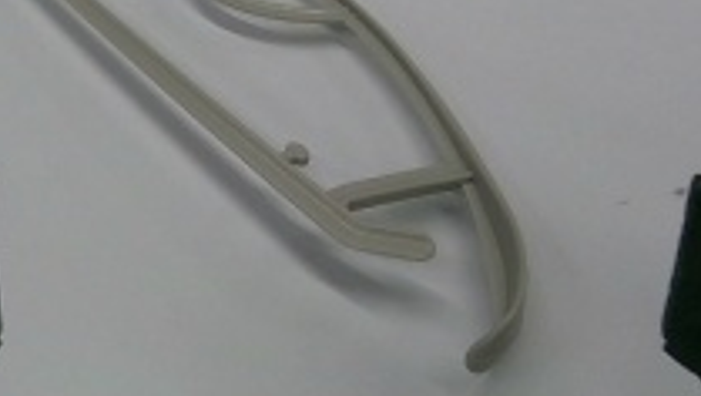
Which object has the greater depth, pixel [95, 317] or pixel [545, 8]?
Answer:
pixel [545, 8]
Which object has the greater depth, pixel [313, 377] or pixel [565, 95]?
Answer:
pixel [565, 95]
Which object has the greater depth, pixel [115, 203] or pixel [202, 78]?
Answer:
pixel [202, 78]
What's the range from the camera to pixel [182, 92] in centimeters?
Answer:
27.2 cm
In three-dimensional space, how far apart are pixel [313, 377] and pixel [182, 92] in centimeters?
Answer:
12.1 cm
